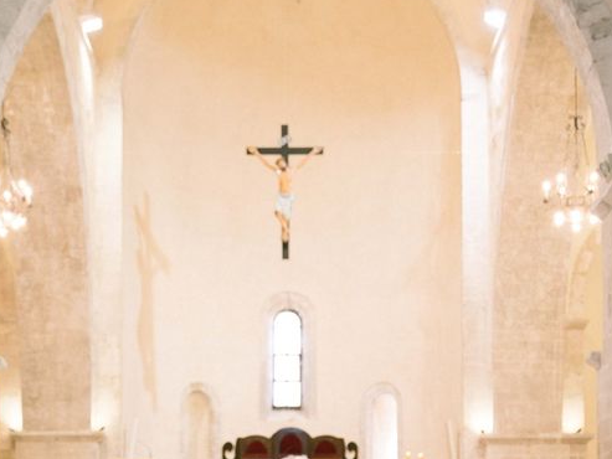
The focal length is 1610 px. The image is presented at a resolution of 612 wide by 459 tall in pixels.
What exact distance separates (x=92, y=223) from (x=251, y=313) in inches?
149

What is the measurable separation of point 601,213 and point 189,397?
10.7 meters

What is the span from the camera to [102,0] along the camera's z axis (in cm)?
2030

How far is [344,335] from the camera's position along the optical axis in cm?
2279

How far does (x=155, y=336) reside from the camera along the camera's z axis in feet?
71.8

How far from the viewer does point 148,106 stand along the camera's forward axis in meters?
21.8

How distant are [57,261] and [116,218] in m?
1.08

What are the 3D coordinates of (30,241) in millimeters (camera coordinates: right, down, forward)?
(-3339, 143, 19445)

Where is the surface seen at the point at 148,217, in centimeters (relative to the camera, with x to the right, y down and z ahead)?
(-215, -16, 2187)

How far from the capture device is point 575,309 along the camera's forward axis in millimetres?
20700

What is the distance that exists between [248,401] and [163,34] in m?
5.28

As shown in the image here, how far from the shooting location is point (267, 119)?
2288 cm

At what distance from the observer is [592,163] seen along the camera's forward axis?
2044 centimetres

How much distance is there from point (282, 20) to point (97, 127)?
3.67 meters

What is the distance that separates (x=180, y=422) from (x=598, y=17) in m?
11.2

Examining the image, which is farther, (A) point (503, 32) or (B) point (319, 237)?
(B) point (319, 237)

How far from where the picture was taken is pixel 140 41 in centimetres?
2116

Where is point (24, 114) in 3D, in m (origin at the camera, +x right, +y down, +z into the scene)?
(-3.28, -1.34, 18.67)

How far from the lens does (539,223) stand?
19.7 metres
